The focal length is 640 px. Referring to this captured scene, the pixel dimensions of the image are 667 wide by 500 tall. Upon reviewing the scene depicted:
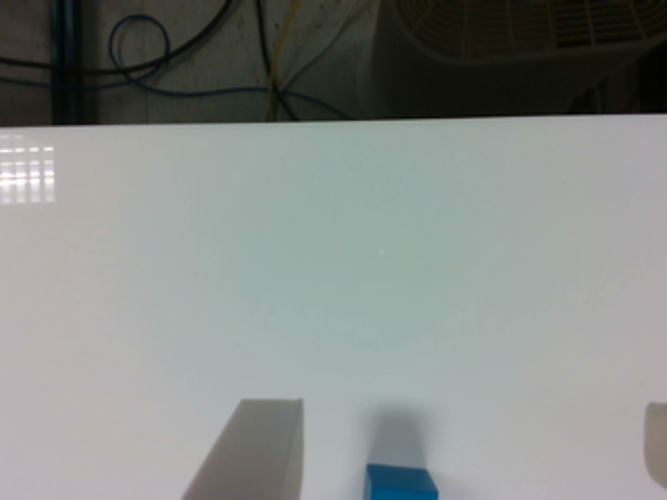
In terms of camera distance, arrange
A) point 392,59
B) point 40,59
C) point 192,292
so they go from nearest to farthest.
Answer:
point 192,292
point 392,59
point 40,59

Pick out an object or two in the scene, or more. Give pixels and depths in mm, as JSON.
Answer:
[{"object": "small blue block", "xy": [401, 482], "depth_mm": 285}]

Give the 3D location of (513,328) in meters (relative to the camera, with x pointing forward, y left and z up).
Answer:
(0.305, -0.085, -0.038)

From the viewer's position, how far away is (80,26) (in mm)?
1253

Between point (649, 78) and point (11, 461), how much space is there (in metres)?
1.352

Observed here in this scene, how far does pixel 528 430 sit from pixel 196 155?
8.03 inches

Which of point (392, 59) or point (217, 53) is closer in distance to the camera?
point (392, 59)

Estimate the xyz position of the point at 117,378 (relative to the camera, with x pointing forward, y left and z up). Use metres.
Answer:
(0.304, 0.103, -0.061)

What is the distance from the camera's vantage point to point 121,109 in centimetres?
126.0

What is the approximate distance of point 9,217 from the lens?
0.302 metres

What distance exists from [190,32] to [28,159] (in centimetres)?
103.7

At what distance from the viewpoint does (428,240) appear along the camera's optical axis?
30.4cm

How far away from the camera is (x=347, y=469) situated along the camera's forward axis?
0.305m

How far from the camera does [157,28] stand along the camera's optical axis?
1254 millimetres

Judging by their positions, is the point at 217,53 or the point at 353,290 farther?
the point at 217,53

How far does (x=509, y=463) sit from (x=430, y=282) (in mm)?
94

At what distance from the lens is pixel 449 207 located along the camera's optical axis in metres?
0.304

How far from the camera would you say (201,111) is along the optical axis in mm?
1260
